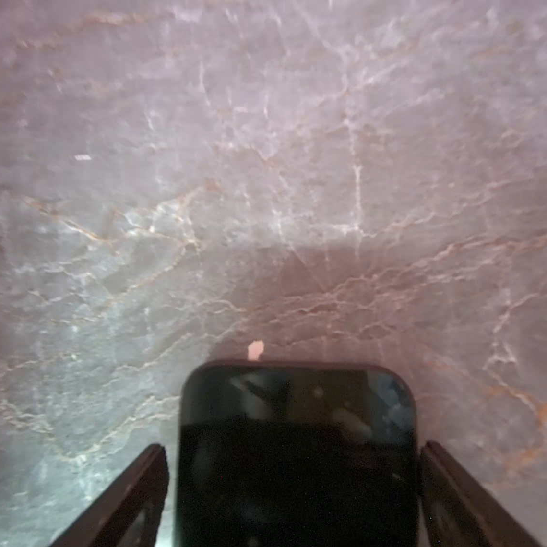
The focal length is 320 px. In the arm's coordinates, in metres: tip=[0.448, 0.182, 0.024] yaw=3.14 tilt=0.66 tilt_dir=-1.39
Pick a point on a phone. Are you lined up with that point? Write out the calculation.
Phone: pixel (298, 496)
Where the gripper would land if lowered straight down: (284, 464)
Error right in the picture ≈ 0.004 m
Error up in the picture ≈ -0.008 m
Picture right, in the arm's axes = (cos(yaw), sin(yaw)) = (cos(3.14), sin(3.14)) = (-1.000, 0.002)
Picture up, in the arm's axes = (-sin(yaw), cos(yaw)) = (-0.002, -1.000)
Move = error right × picture right + error up × picture up = 0.004 × (-1.000, 0.002) + (-0.008) × (-0.002, -1.000) = (-0.004, 0.008) m
Goal = tip + move = (0.448, 0.182) + (-0.004, 0.008) = (0.444, 0.190) m
Distance to move = √((-0.004)² + 0.008²) = 0.009 m
Lined up (within 0.02 m)? 0.009 < 0.02, so yes
